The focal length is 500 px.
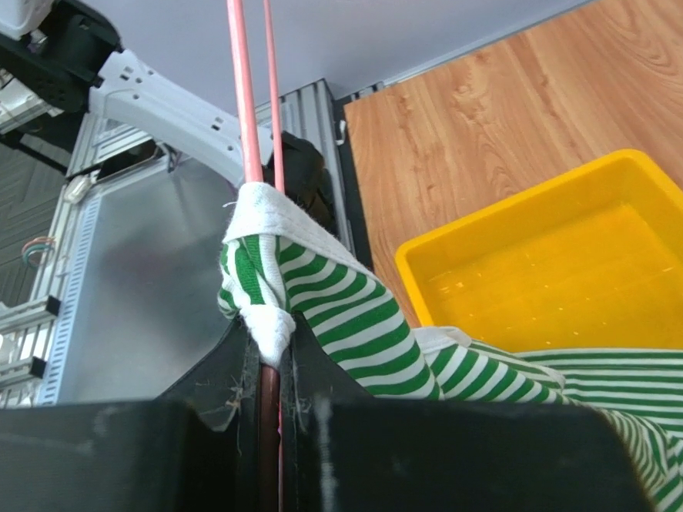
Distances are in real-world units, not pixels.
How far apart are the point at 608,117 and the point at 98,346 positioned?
0.735 metres

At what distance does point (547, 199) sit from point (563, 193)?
0.052 ft

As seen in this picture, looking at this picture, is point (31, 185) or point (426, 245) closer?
point (426, 245)

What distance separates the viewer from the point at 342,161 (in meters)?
0.753

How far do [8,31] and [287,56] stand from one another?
0.453 meters

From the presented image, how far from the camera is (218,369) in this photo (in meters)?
0.091

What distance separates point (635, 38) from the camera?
2.142ft

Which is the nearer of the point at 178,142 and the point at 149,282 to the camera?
the point at 178,142

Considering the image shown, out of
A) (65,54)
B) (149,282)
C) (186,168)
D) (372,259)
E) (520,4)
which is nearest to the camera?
(65,54)

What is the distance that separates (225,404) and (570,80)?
2.279 feet

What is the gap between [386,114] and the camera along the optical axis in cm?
74.4

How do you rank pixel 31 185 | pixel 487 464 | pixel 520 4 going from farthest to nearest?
pixel 31 185
pixel 520 4
pixel 487 464

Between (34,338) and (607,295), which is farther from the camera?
(34,338)

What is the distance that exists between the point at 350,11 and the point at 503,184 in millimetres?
365

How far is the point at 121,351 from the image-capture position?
0.681 meters

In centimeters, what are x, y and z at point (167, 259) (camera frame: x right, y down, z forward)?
(-27.3, 0.5, 75.1)

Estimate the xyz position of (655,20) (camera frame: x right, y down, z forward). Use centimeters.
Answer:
(37.9, -28.7, 65.5)

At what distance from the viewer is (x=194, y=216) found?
779 mm

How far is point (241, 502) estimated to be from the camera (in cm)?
6.1

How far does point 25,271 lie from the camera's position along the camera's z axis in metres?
2.271

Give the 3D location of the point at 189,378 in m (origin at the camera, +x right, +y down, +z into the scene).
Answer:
(-0.028, 0.022, 0.087)

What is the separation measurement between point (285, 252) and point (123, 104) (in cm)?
44.1

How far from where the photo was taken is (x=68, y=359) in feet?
2.334
